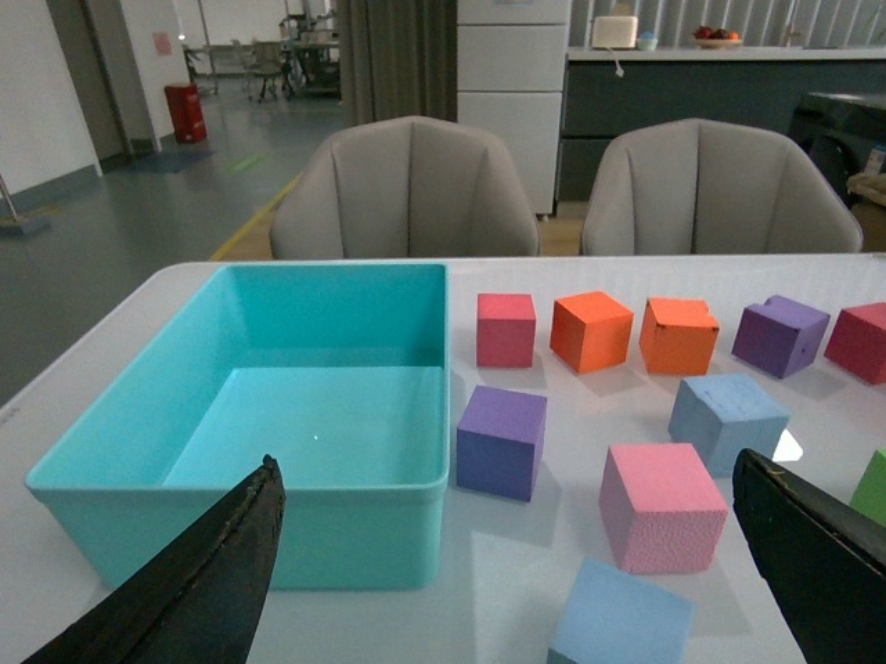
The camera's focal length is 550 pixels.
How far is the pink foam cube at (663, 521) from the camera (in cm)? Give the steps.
Actual span ~ 8.4 cm
Endpoints: (663, 444), (663, 573)
Span in pixels = 573 - 444 = 129 px
Distance from the camera = focal length * actual span / span in pixels = 550 * 8.4 / 129 = 35.8 cm
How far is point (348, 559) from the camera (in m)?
0.332
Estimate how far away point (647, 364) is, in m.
0.577
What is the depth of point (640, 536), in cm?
34.7
